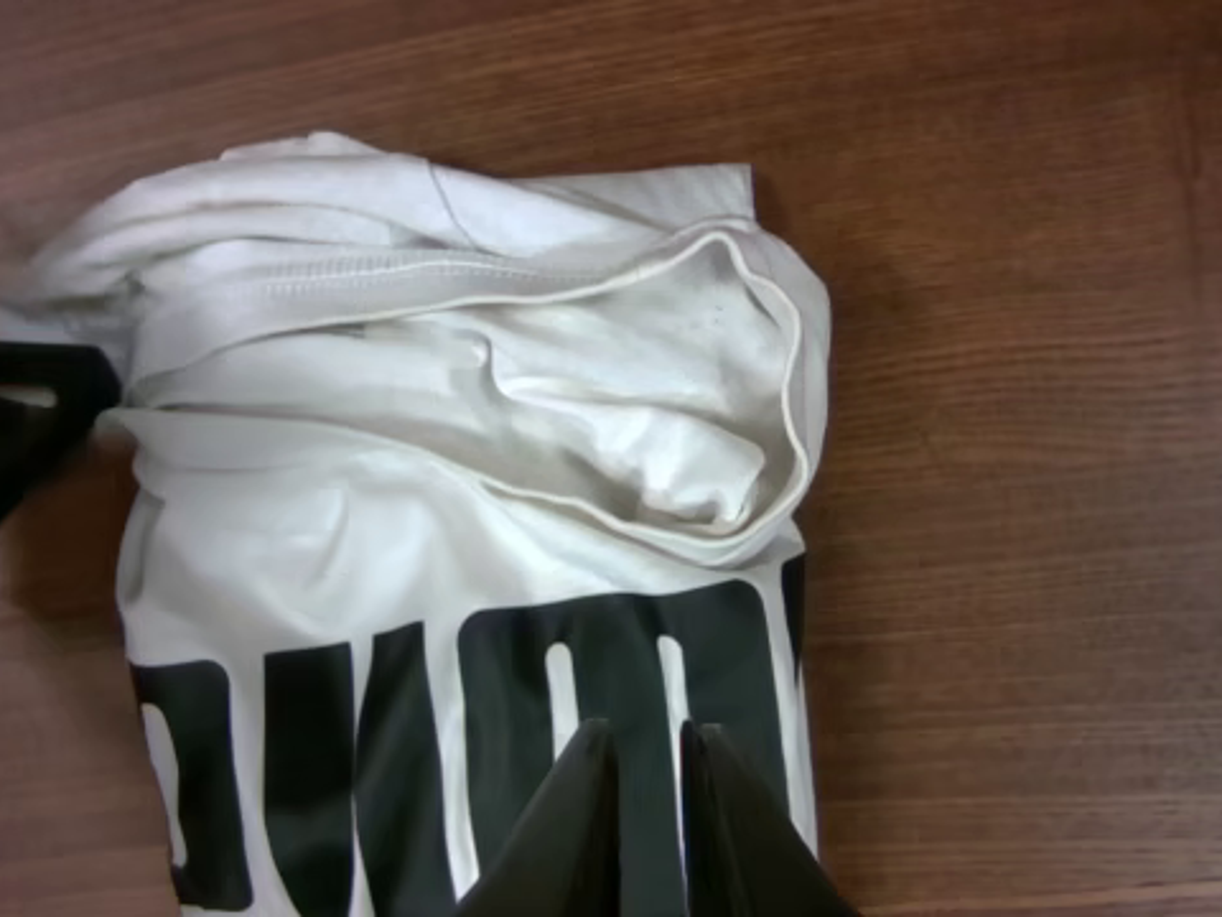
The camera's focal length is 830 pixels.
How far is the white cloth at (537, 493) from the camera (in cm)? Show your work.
Physical span ≈ 19.7 cm
Opposite edges: (123, 553), (819, 453)
Span in the image = √((819 - 123)² + (553 - 453)²) = 703 px
Depth = focal length × physical span / span in the image = 830 × 19.7 / 703 = 23.3 cm
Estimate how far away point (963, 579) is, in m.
0.231
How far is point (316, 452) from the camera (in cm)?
22.5
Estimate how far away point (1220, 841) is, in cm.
22.5
